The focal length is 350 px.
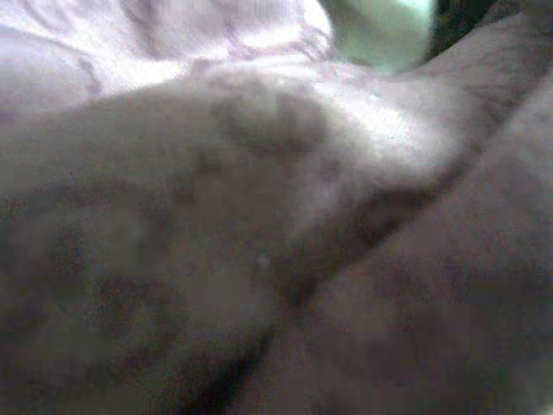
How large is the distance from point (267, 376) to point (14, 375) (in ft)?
0.147

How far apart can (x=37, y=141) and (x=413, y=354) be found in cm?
9.7

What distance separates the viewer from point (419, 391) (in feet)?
0.206

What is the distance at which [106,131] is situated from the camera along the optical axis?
0.088 meters

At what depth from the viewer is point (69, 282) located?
68mm

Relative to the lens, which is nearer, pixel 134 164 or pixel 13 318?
pixel 13 318

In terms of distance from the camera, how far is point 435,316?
2.70 inches

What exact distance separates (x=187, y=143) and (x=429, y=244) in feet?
0.204

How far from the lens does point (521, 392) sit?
0.062 metres

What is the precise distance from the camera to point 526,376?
0.062 m

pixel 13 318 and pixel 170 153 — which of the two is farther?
pixel 170 153

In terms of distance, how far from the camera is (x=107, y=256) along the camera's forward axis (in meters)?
0.072

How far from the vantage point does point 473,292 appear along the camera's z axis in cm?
6.9

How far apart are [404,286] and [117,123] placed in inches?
3.17

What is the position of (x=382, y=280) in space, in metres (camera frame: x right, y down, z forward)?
(0.023, 0.017, 0.077)

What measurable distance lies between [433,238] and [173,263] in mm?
58

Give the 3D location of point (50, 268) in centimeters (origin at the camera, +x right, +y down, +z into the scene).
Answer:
(-4.5, 1.2, 6.8)

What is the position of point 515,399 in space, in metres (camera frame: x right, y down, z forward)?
(0.042, 0.034, 0.062)

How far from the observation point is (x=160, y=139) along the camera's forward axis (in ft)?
0.287

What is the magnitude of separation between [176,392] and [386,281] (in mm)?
50
